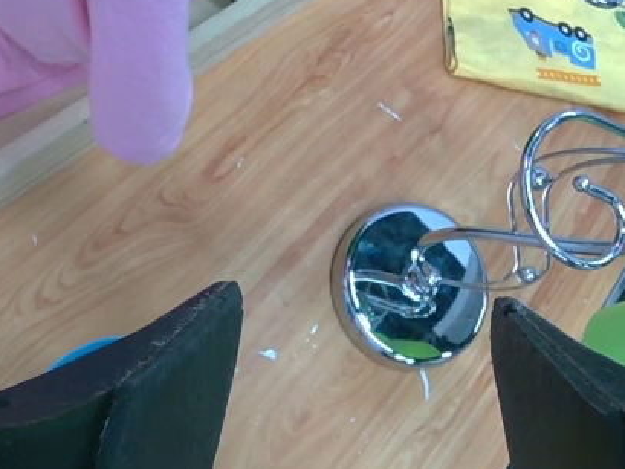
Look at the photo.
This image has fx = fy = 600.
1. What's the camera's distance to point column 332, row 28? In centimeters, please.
56.8
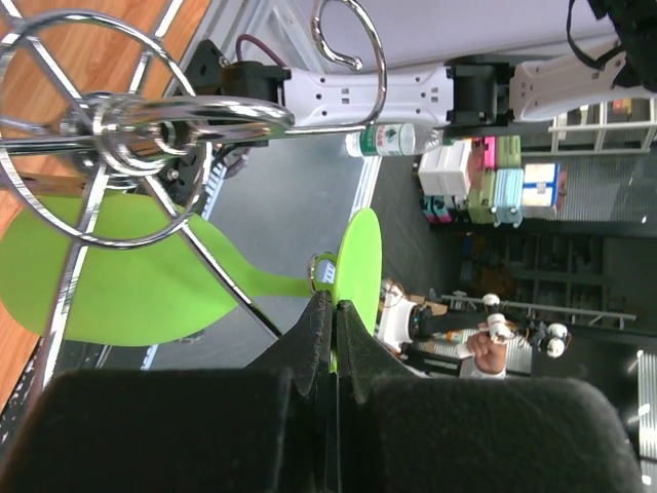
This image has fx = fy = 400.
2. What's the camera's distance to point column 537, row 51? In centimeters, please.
64.9
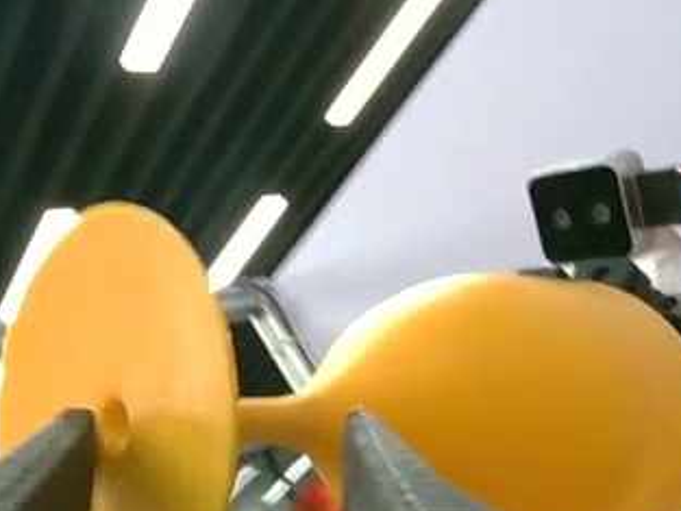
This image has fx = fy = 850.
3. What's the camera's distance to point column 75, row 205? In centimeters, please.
268.3
